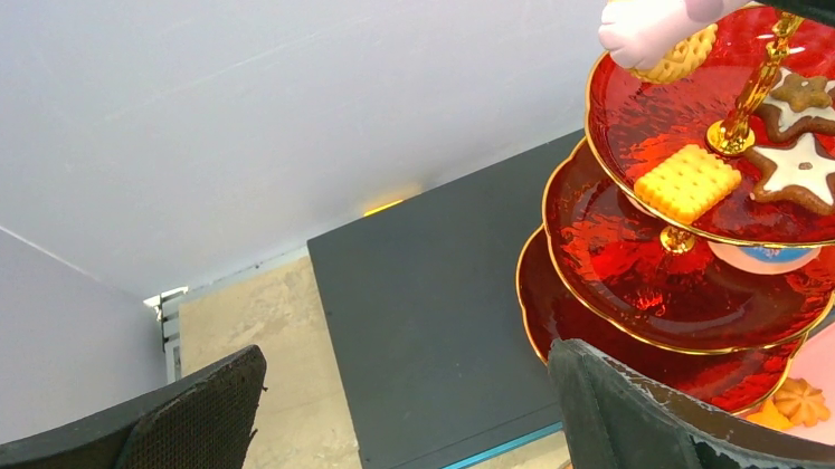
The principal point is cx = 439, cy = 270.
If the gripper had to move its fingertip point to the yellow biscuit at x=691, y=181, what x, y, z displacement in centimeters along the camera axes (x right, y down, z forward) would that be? [13.1, -6.9, 8.6]
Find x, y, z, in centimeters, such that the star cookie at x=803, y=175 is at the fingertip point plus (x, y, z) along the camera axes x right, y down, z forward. [18.2, -7.0, 7.9]
